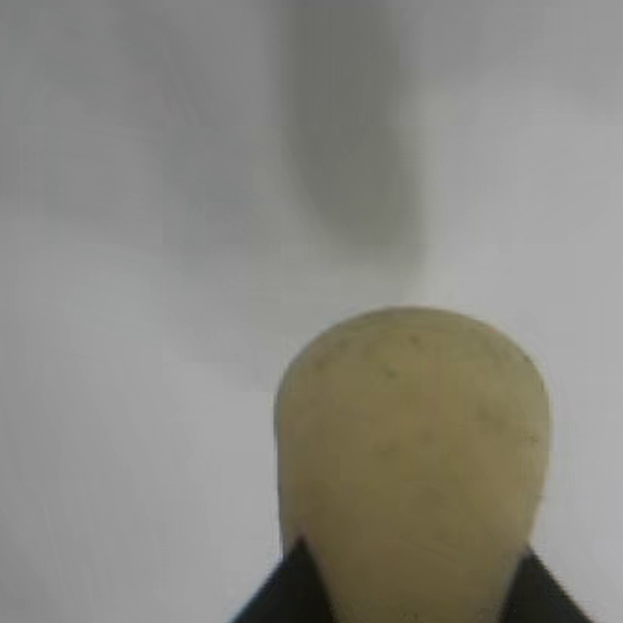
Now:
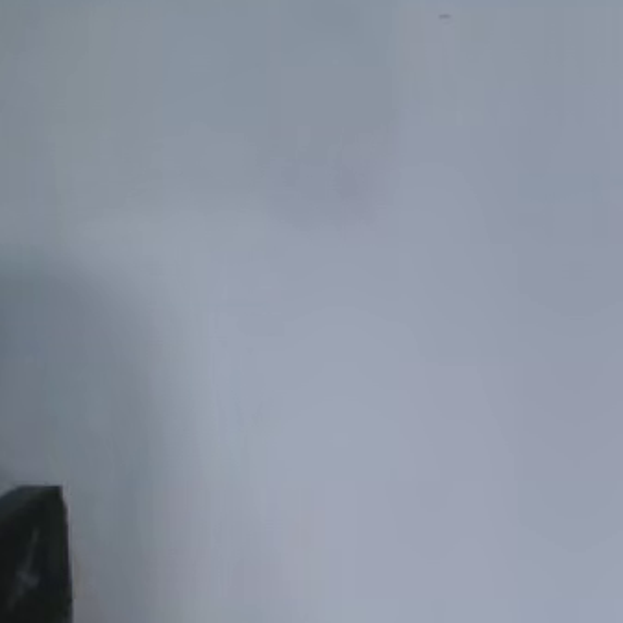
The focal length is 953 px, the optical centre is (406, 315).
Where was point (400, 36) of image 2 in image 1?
out of view
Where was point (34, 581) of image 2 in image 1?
on the gripper
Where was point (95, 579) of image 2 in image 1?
out of view
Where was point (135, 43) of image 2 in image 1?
out of view
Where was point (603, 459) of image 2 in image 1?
out of view
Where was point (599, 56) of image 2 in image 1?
out of view
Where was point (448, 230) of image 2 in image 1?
out of view
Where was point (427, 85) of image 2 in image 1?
out of view
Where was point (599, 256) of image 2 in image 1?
out of view
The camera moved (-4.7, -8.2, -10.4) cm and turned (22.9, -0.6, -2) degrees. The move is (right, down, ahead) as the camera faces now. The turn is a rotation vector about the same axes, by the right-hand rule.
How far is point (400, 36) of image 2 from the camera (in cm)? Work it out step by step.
In image 1: out of view, so can't triangulate
Estimated depth ≈ 28.3 cm
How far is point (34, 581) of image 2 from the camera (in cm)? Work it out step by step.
In image 1: it moves with the camera, so can't triangulate
Estimated depth ≈ 11.0 cm
